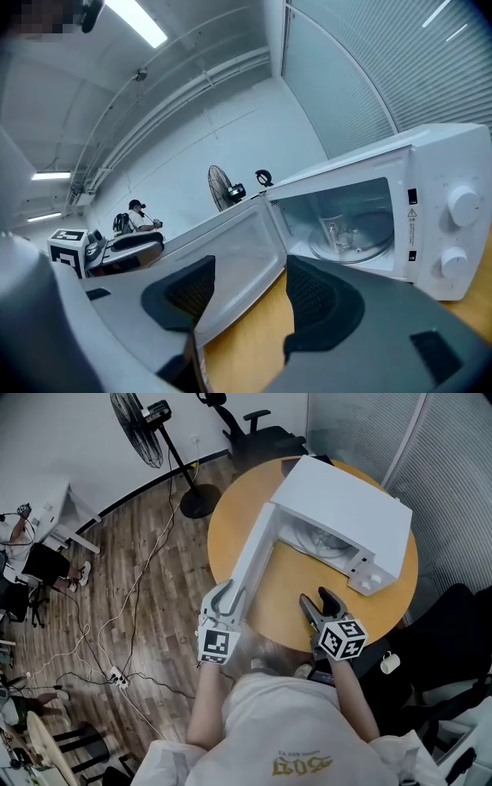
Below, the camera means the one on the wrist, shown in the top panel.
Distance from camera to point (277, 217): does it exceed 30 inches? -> No.
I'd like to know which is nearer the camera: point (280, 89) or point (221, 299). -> Point (221, 299).
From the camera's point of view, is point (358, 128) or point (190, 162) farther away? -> Point (190, 162).
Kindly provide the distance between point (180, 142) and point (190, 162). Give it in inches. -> Roughly 16.9 inches.
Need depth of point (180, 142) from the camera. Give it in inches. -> Roughly 82.6 inches.
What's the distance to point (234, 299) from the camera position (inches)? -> Roughly 10.7 inches.
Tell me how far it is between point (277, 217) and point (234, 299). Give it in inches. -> Roughly 10.0 inches.
